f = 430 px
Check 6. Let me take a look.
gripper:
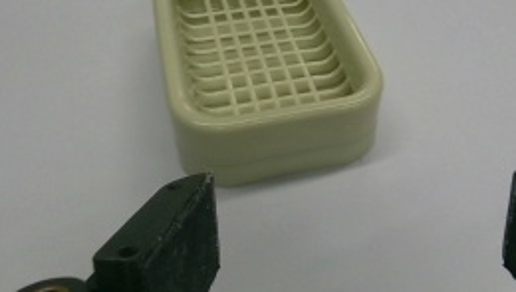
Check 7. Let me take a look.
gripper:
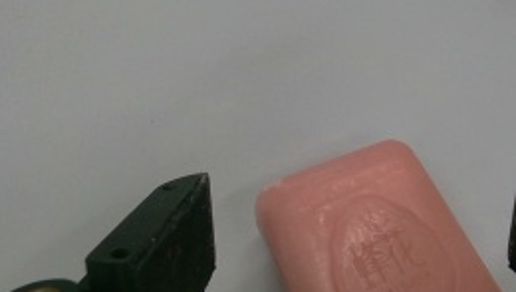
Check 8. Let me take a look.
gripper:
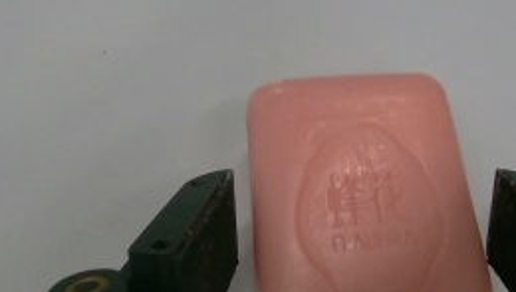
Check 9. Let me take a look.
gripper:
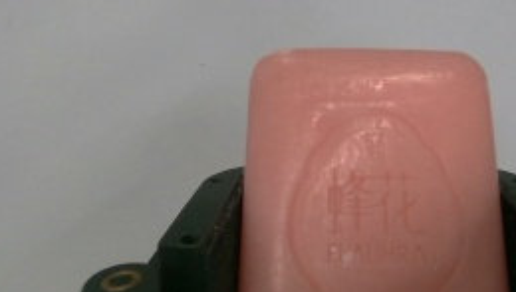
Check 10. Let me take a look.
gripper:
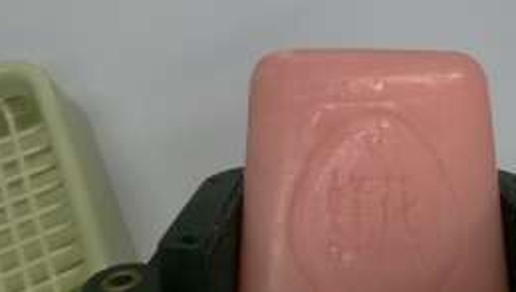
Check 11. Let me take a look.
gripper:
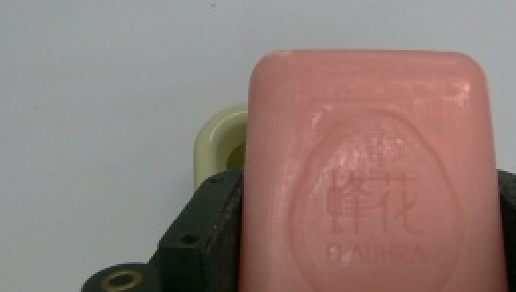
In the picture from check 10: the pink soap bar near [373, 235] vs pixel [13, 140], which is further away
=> pixel [13, 140]
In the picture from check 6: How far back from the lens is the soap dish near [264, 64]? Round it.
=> The depth is 8 inches.
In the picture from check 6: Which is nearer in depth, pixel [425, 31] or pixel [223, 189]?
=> Pixel [223, 189] is closer.
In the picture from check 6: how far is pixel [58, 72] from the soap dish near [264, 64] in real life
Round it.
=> About 4 inches apart.
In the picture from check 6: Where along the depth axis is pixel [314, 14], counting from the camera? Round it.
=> Roughly 9 inches.
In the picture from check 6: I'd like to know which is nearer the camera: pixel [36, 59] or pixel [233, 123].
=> That's pixel [233, 123].
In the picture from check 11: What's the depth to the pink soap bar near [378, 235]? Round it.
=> Close to 3 inches.
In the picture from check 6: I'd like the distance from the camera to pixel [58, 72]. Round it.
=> Around 9 inches.
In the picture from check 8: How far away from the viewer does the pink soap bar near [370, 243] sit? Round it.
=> Somewhere near 4 inches.
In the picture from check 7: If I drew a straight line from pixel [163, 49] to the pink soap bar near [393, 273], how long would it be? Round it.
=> Looks like 5 inches.
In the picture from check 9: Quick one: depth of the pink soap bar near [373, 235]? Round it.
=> Approximately 3 inches.
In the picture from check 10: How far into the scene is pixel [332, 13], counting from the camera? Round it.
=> Pixel [332, 13] sits about 10 inches away.
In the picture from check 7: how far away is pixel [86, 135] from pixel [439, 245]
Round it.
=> Roughly 5 inches in a straight line.
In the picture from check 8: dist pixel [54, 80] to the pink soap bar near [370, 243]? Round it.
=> I'd say 4 inches.
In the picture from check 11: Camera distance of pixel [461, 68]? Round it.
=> It's 3 inches away.
